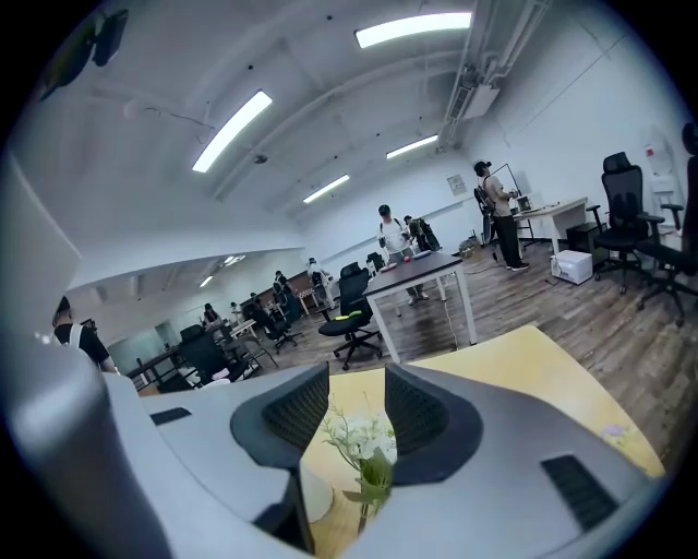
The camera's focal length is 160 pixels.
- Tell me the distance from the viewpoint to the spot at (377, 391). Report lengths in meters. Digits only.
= 0.39
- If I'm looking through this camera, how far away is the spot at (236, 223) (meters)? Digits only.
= 3.30
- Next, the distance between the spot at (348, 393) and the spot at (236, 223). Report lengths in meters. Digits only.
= 4.31
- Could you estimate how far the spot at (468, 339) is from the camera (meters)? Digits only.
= 1.39
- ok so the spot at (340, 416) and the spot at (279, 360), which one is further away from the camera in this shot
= spot at (279, 360)
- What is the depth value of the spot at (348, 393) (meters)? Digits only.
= 0.43
